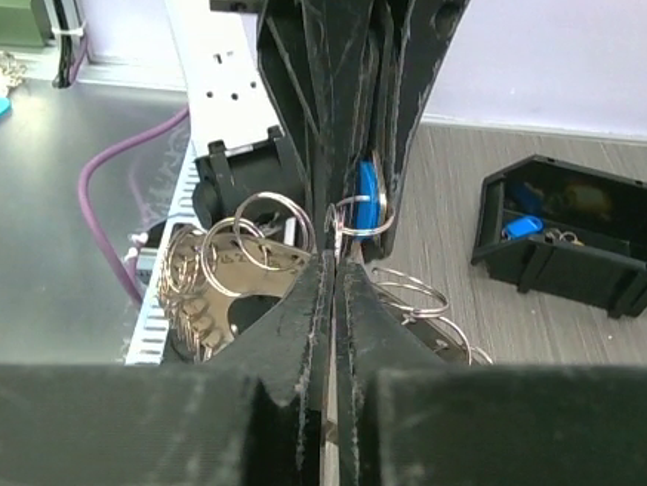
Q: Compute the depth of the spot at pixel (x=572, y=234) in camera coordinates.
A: Around 59.9 cm.
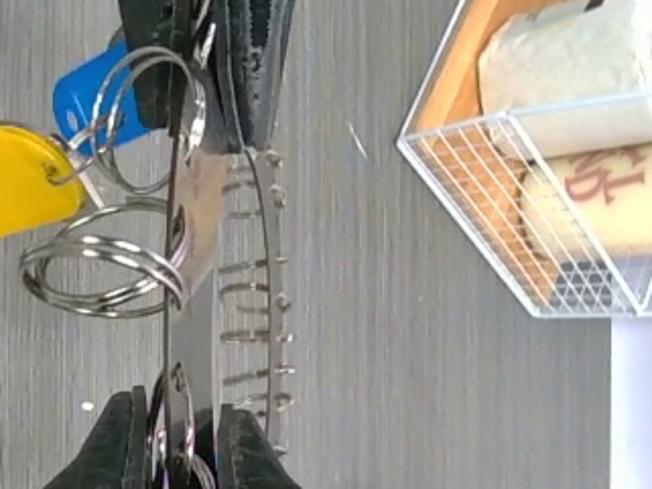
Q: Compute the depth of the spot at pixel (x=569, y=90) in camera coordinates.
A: Around 53.0 cm.
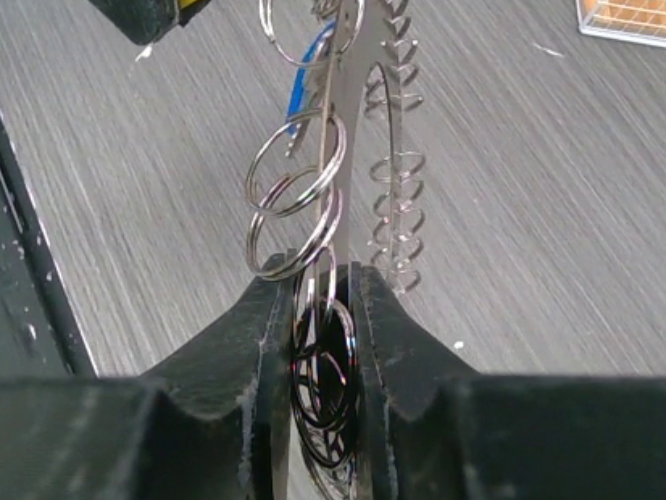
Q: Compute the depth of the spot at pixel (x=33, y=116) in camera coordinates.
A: Around 38.9 cm.
